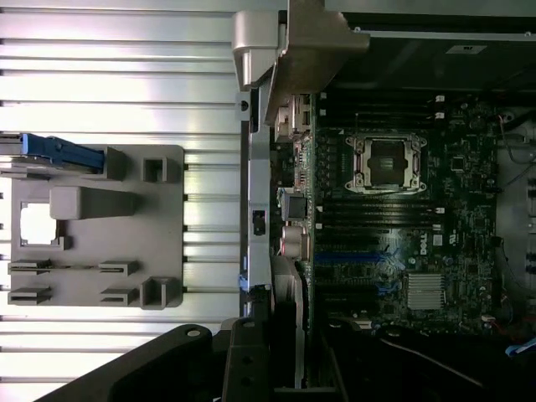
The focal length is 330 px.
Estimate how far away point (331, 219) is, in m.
0.404
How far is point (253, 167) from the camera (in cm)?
25.9
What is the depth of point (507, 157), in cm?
41.6
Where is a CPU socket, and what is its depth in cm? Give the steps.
Position in the image: (386, 159)
Endpoints: (354, 163), (420, 164)
Apparent size = sqrt((420 - 354)**2 + (164 - 163)**2) = 66 px
True size ~ 8.3 cm
Distance = focal length * true size / apparent size = 330 * 8.3 / 66 = 41.5 cm
